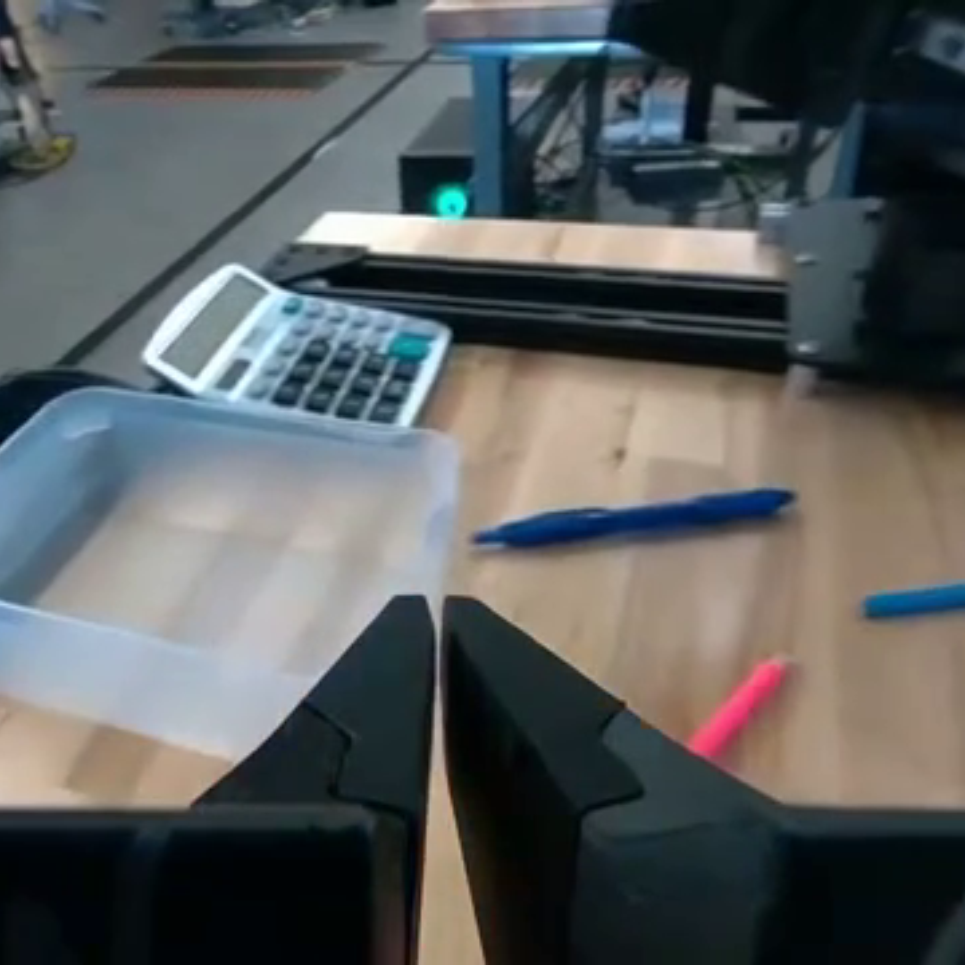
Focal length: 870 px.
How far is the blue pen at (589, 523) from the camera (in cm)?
36.5
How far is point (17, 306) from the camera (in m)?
2.64
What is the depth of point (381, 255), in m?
0.57
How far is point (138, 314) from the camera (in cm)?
251.6
